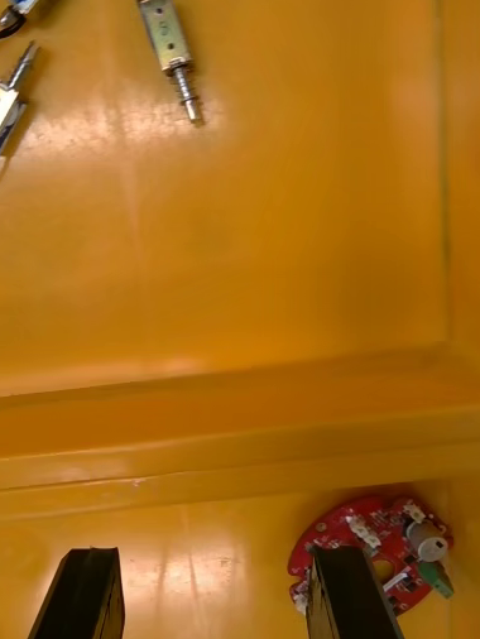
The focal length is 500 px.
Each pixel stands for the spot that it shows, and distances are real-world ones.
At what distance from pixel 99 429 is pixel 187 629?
0.163 meters

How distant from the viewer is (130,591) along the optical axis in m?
0.287

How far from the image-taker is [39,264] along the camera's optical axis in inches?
9.76

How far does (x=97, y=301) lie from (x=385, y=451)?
0.154m

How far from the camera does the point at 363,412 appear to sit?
204 mm

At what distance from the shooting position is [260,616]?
293mm

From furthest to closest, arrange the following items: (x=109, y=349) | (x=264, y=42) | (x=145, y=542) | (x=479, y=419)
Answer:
(x=145, y=542) > (x=109, y=349) > (x=264, y=42) > (x=479, y=419)

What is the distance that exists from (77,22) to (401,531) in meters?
0.302

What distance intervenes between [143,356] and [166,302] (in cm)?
3.1

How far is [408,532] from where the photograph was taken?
26.6 cm

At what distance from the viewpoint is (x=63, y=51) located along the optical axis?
227 mm

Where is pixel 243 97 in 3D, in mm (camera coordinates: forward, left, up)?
(233, -1, 104)

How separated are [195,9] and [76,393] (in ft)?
0.636

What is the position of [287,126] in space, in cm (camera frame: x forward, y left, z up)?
(23.7, -2.2, 9.1)

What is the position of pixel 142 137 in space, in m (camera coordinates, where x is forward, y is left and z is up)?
(0.236, 0.047, 0.087)

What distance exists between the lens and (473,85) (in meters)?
0.213

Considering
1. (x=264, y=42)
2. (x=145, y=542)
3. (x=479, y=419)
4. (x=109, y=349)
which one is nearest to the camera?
(x=479, y=419)

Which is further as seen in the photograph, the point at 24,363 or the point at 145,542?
the point at 145,542

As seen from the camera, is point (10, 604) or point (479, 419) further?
point (10, 604)

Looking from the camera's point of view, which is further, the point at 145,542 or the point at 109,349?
the point at 145,542

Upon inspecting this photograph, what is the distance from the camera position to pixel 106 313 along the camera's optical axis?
9.98 inches

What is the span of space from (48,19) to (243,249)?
0.454ft

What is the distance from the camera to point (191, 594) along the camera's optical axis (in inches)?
11.37
